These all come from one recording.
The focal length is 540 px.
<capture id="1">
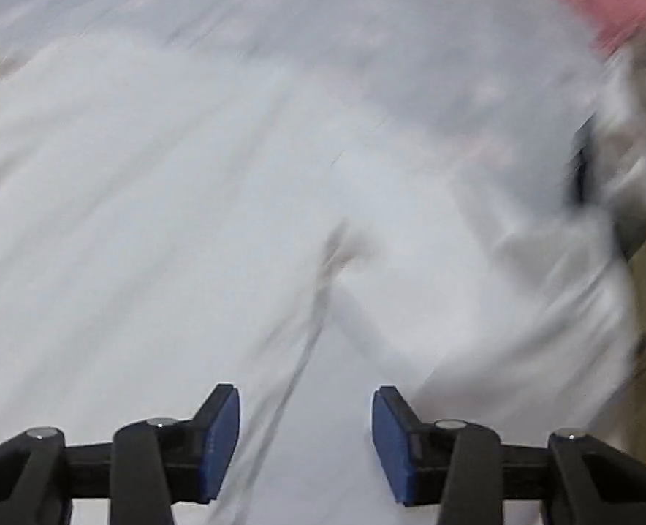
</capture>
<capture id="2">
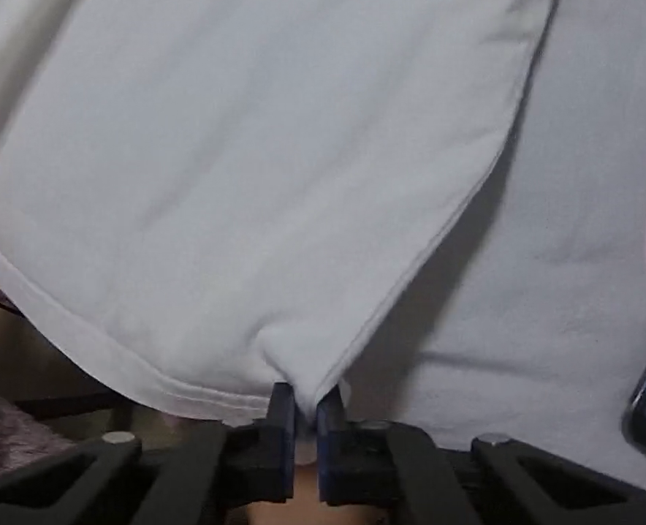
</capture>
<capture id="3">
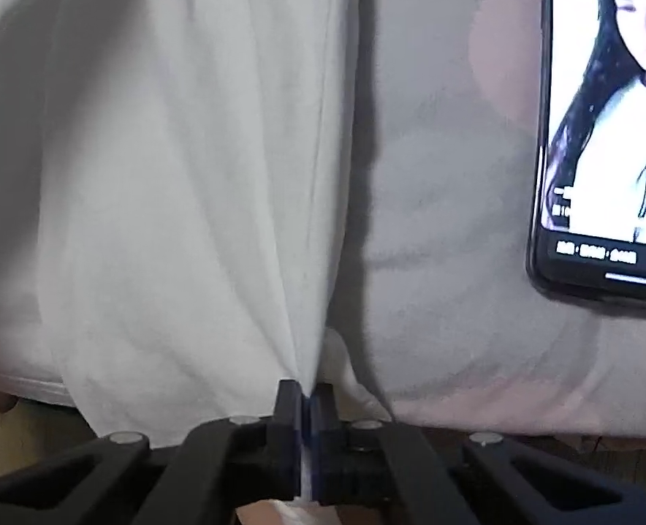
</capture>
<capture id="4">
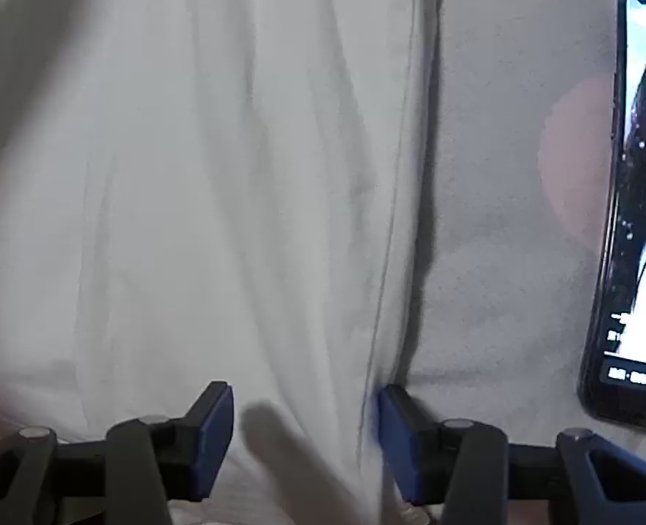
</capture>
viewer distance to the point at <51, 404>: 23.8 cm
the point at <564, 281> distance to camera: 17.4 cm
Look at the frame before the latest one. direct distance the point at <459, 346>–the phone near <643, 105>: 10.5 cm
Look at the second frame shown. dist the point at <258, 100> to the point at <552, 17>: 13.4 cm
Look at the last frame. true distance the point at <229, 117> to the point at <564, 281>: 15.2 cm
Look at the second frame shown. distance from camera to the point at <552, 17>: 20.7 cm
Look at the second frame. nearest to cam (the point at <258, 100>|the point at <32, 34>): the point at <258, 100>
